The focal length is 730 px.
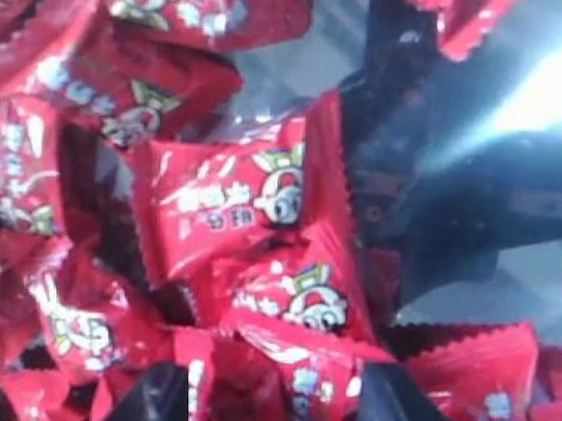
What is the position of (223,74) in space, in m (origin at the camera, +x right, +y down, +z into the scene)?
(-0.011, -0.026, 0.139)

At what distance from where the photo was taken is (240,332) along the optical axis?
14.0 cm

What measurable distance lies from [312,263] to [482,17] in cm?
5.2

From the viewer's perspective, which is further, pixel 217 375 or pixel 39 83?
pixel 217 375

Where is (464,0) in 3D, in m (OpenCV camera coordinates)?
(0.029, -0.033, 0.117)

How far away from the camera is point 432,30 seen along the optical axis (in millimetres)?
135

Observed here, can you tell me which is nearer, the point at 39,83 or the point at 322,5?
the point at 39,83

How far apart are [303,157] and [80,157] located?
47 mm

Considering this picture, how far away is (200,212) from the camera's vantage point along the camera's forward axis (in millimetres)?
137

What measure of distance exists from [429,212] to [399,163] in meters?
0.012

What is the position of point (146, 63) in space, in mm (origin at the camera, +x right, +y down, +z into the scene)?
(-23, -25, 127)

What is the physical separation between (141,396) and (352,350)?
4.4 cm

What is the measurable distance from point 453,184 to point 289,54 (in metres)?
0.041

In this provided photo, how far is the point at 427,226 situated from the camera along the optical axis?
0.149 m

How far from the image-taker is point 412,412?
97 mm

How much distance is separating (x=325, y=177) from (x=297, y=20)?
2.9 cm

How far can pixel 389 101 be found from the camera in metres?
0.141

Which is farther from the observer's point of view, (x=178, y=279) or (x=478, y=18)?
(x=178, y=279)

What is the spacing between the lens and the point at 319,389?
0.135 m

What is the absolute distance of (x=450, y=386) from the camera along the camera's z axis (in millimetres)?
145

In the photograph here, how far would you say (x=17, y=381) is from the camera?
6.00 inches
